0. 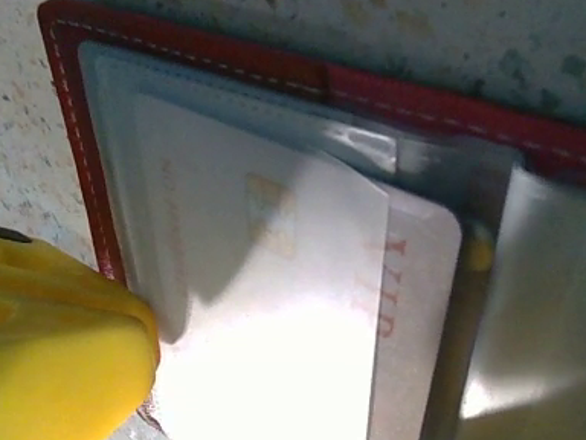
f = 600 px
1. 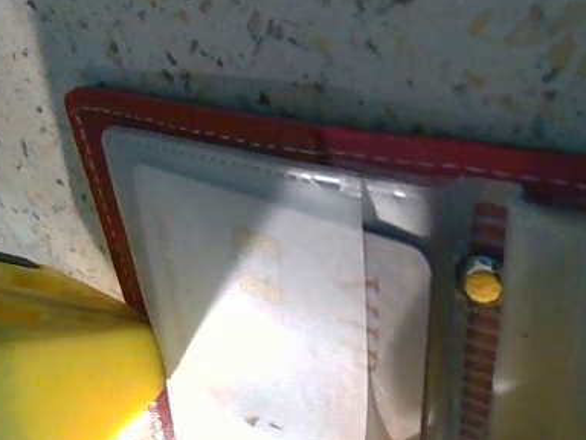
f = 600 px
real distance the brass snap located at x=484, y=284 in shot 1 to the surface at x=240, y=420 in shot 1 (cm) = 6.4
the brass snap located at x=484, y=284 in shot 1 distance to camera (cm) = 7.0
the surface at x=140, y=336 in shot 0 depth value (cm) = 10.8
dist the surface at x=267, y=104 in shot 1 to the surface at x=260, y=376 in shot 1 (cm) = 4.7
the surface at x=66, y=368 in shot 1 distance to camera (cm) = 10.3
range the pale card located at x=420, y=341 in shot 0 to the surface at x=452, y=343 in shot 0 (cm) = 0.4
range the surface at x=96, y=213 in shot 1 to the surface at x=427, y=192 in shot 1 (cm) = 7.7
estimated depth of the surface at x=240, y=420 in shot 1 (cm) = 11.4
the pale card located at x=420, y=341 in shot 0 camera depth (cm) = 7.4
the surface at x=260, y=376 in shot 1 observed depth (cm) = 10.4
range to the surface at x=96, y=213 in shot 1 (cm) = 12.3
